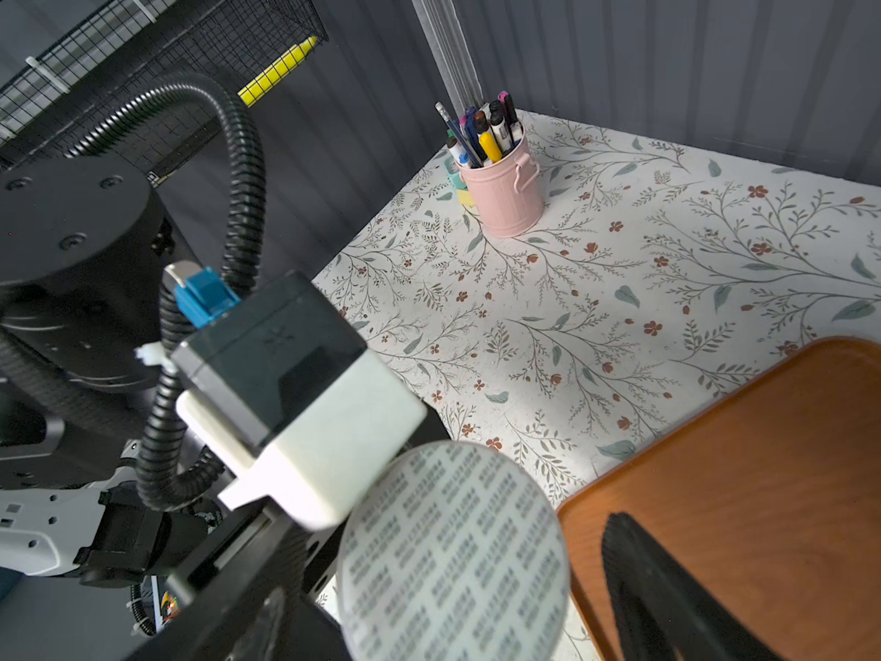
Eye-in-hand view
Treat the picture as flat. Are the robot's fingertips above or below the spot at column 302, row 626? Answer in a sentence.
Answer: The robot's fingertips appear above the spot at column 302, row 626 in the picture.
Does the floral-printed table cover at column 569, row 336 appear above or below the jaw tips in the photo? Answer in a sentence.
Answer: In the photo, the floral-printed table cover at column 569, row 336 is above the jaw tips.
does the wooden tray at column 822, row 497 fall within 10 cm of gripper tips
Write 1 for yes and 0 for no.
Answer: 0
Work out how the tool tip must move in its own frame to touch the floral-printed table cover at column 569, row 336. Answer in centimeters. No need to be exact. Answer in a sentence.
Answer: Measured from the fingertips in gripper coordinates, the floral-printed table cover at column 569, row 336 lies 12 cm to the right, 11 cm down and 31 cm forward.
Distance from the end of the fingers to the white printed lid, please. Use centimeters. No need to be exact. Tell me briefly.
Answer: Roughly 2 cm.
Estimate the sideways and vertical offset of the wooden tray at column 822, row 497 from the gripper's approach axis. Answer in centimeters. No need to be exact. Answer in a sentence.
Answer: The sideways and vertical offset from the gripper's axis to the wooden tray at column 822, row 497 is 26 cm to the right and 14 cm down.
